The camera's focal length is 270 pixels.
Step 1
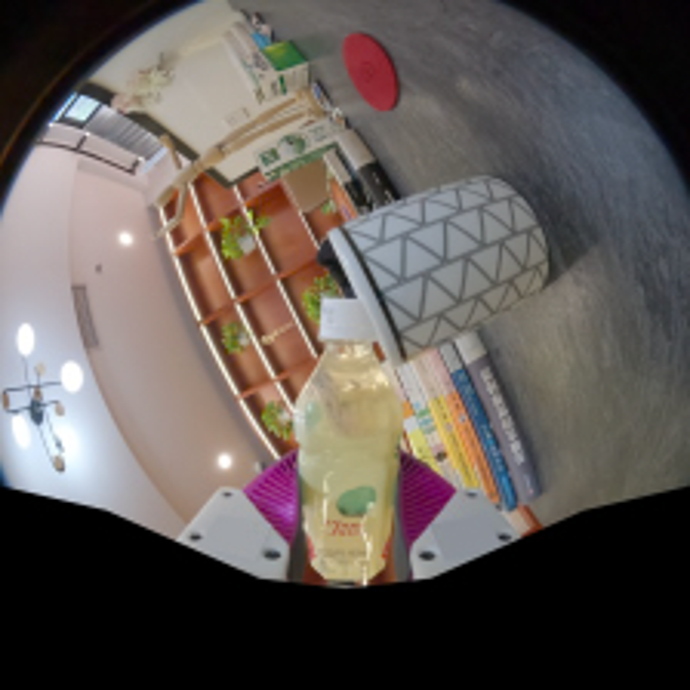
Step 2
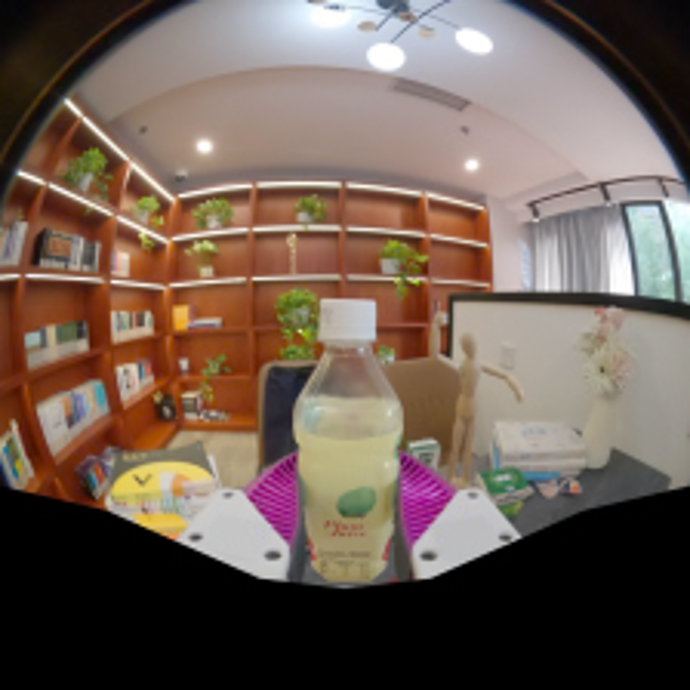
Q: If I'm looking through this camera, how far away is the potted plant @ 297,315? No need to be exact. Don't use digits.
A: Two hundred seventeen centimetres
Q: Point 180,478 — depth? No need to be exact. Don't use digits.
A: Thirty-two centimetres
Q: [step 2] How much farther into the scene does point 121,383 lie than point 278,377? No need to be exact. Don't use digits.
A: Forty-three centimetres
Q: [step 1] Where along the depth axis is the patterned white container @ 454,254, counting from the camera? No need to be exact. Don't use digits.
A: Eleven centimetres
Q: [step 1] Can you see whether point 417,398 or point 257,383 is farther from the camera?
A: Point 257,383
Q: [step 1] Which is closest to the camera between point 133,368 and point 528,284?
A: Point 528,284
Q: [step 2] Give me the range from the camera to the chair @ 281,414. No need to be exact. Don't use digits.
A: Ninety-six centimetres
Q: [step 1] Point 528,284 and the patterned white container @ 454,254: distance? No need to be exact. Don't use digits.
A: Five centimetres
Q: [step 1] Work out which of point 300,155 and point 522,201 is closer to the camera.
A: Point 522,201
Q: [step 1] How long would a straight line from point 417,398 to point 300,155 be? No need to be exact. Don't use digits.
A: Thirty-eight centimetres
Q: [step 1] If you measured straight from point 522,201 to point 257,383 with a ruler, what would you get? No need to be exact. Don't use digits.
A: Two hundred seventy-two centimetres
